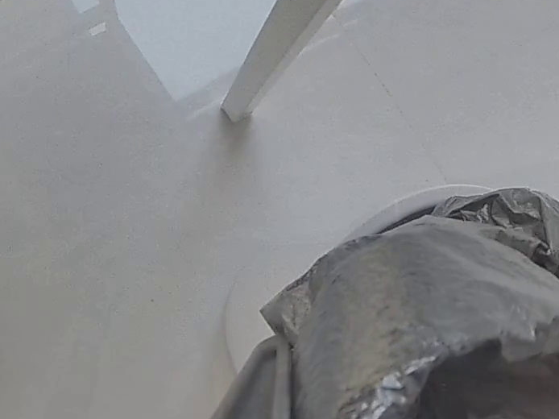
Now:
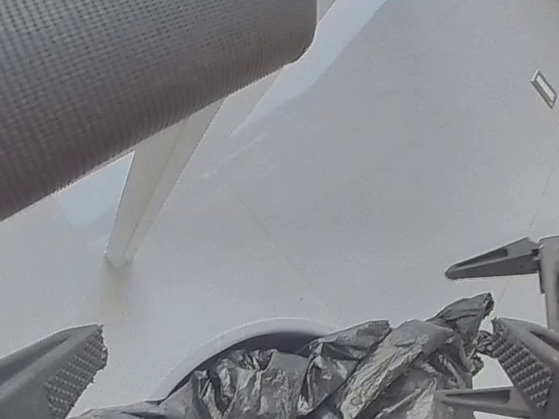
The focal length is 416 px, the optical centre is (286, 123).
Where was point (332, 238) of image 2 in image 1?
[462, 116]
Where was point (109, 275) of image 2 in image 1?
[222, 136]
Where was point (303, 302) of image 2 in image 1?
[429, 183]
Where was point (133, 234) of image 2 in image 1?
[264, 80]
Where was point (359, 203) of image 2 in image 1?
[491, 82]
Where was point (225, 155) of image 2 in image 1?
[352, 12]
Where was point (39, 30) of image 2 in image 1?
moved
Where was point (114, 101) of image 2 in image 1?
moved
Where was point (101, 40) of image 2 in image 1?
moved
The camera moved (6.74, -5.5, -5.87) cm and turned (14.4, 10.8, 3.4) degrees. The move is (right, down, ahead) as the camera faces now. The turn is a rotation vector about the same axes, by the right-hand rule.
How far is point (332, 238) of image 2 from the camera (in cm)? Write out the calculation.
In image 1: (462, 116)
Lens distortion: too large to triangulate
Depth by eye ≈ 61.3 cm
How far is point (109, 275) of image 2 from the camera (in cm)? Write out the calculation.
In image 1: (222, 136)
Lens distortion: too large to triangulate
Depth by eye ≈ 44.9 cm
